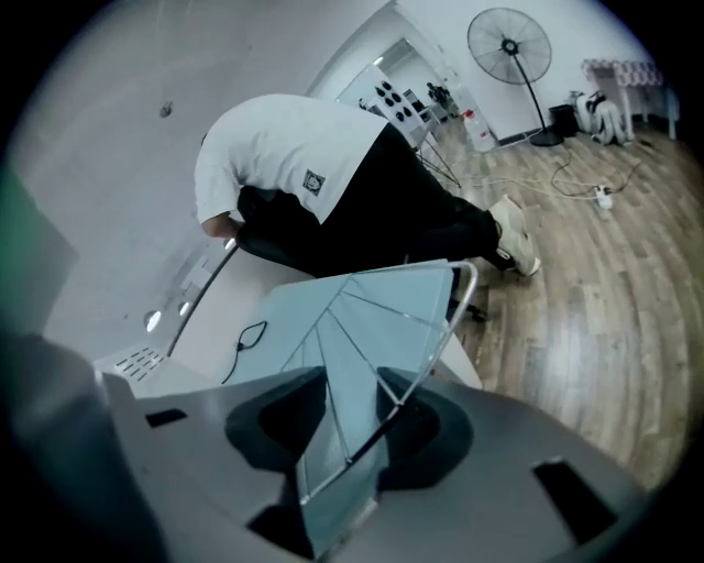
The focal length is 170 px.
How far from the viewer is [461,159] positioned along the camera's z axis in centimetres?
169.6

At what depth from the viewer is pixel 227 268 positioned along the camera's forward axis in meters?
0.68

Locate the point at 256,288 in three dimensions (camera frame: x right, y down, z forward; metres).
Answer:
(-0.483, 0.015, 0.764)

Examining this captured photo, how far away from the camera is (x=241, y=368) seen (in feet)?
1.32

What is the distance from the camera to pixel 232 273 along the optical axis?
69.7cm

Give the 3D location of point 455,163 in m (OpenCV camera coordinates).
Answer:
(1.380, -1.649, 1.730)

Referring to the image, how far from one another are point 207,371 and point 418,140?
1604 millimetres

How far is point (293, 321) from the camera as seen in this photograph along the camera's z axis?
33.7 centimetres

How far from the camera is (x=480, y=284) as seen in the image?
0.84 metres

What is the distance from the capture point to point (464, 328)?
771 mm

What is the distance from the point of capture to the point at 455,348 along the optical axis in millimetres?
244

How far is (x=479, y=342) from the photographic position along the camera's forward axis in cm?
68.2

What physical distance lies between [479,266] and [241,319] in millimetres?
1367

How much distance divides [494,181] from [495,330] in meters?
1.49

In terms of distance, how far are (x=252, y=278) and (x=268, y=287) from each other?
9.4cm

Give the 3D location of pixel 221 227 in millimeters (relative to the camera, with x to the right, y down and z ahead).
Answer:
(-479, -213, 494)
